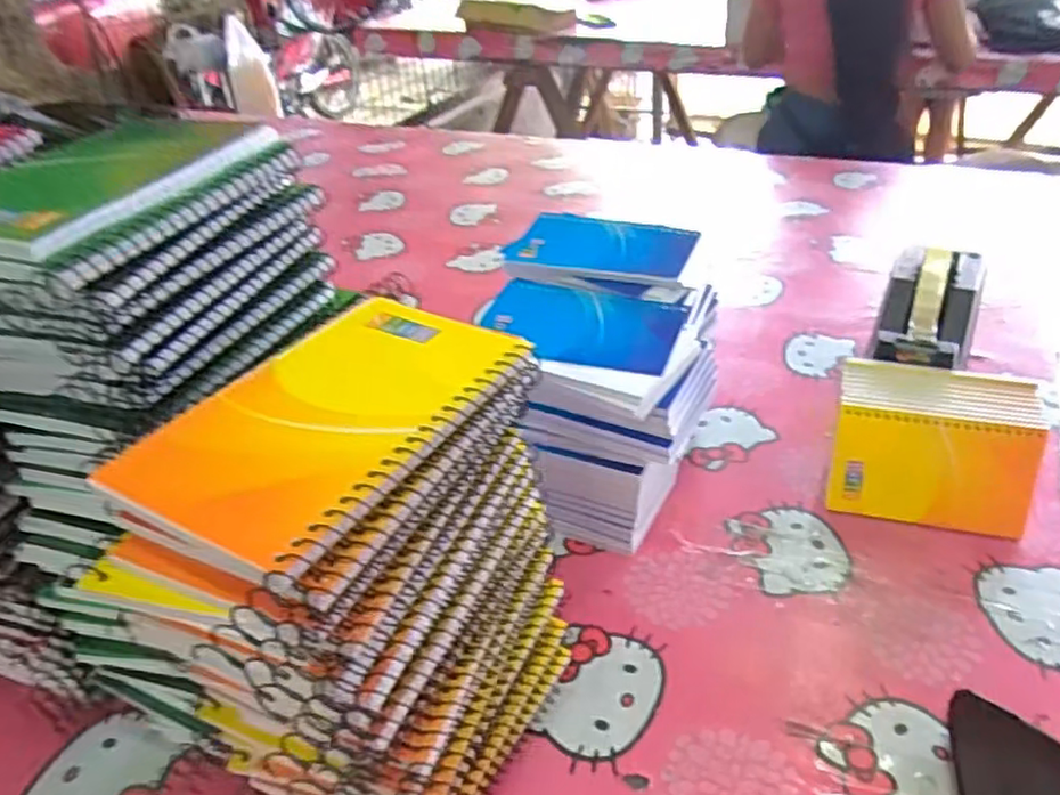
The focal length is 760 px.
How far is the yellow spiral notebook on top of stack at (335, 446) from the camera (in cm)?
27.0
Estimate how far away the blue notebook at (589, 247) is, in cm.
55.4
